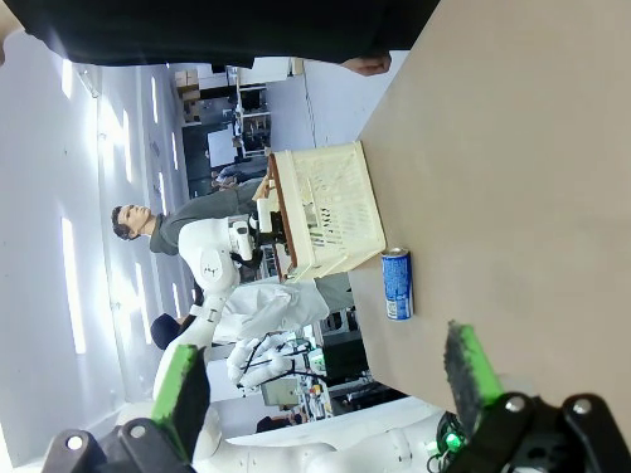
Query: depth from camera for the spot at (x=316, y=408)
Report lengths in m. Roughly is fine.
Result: The depth is 3.26 meters.
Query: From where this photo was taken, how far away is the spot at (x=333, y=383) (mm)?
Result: Maybe 3051 millimeters.
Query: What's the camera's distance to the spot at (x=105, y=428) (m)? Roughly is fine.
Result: 3.18 meters from the camera.
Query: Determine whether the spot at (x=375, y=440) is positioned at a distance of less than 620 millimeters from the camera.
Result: nope
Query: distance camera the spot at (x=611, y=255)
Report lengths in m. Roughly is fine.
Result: It's roughly 0.34 meters from the lens.
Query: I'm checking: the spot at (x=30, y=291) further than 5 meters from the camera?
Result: nope
